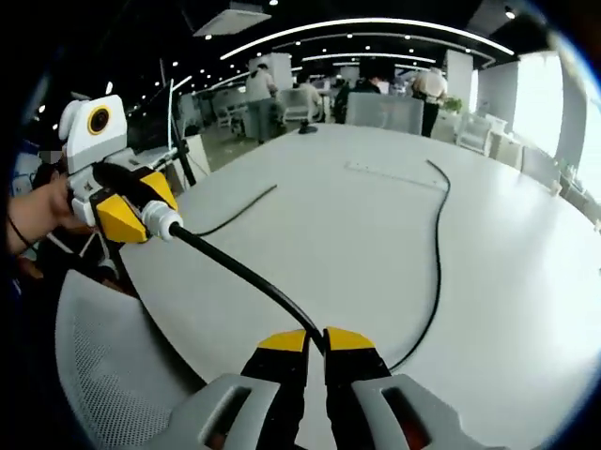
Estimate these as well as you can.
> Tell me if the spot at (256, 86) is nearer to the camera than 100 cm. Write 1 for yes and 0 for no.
0
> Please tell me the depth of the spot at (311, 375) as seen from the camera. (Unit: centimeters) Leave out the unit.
17.6
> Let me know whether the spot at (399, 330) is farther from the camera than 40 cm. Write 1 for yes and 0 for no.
0
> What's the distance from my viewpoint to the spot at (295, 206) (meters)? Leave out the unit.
0.417
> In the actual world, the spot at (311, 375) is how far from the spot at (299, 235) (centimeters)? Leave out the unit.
23.0
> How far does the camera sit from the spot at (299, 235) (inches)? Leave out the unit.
13.7
